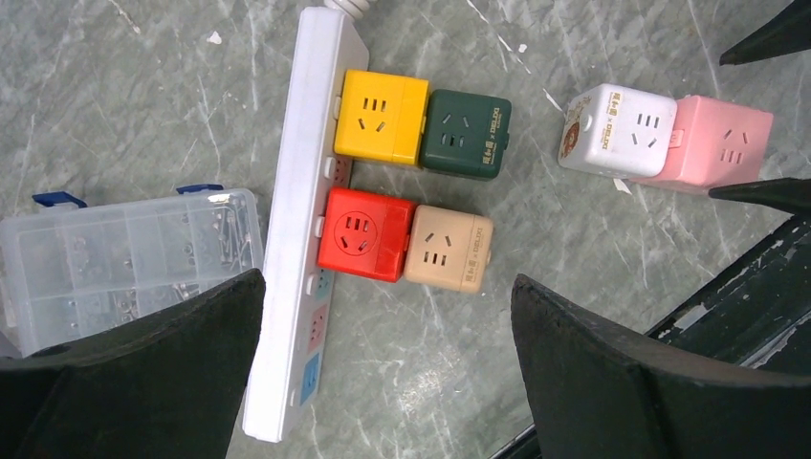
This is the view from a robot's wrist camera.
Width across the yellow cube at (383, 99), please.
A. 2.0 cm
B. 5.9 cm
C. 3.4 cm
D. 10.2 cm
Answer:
B
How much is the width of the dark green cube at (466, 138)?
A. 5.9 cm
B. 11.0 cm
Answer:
A
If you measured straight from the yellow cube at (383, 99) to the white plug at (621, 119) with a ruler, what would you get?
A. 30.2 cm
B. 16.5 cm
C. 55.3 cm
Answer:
B
